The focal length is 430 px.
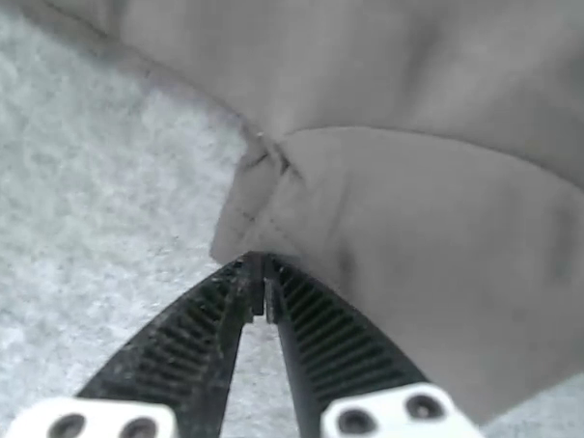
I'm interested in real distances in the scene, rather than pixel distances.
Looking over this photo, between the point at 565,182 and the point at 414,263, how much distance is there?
0.048 meters

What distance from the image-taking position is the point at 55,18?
114mm

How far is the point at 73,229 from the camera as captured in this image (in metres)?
0.138

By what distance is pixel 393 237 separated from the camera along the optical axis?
0.131 metres

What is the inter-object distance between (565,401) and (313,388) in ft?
0.403

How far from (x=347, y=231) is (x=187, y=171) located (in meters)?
0.051

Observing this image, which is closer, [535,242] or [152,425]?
[152,425]

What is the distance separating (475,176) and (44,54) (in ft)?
0.405

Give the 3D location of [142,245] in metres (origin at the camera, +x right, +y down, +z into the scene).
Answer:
(-0.048, 0.008, 0.140)

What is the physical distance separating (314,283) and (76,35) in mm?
91

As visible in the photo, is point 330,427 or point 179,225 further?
point 179,225

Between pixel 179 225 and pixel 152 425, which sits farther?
pixel 179 225

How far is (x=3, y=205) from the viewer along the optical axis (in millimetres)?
135

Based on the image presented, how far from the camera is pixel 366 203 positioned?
12.8 centimetres

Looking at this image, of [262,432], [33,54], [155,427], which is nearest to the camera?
[155,427]

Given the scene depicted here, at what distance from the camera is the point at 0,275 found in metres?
0.146

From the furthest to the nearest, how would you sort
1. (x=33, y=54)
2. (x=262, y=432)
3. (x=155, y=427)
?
(x=262, y=432) > (x=33, y=54) > (x=155, y=427)

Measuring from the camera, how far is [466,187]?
0.125 m

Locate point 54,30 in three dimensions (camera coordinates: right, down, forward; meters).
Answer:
(-0.062, -0.050, 0.116)

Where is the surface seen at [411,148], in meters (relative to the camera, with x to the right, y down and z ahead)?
(0.034, -0.020, 0.124)

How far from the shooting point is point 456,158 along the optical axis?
124 millimetres

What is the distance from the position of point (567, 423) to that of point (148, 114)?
0.183 metres

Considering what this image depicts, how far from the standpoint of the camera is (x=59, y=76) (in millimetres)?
121
